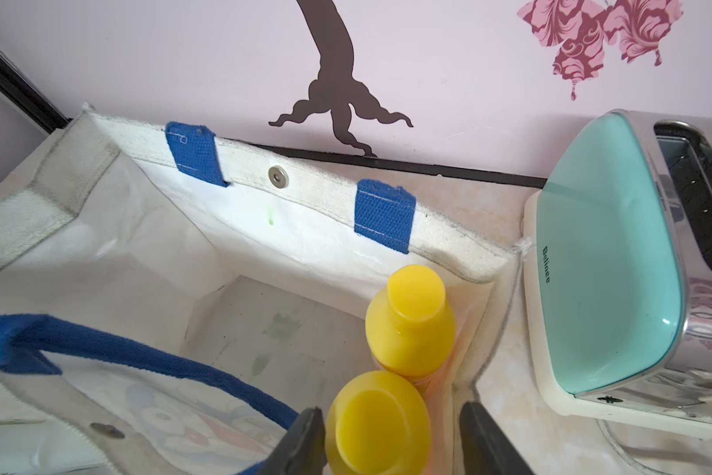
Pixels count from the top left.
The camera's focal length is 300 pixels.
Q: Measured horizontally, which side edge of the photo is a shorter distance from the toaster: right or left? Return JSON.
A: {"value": "right"}
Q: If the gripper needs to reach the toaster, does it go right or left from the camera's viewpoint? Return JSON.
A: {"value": "right"}
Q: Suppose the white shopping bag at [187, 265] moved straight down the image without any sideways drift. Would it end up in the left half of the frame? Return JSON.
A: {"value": "yes"}
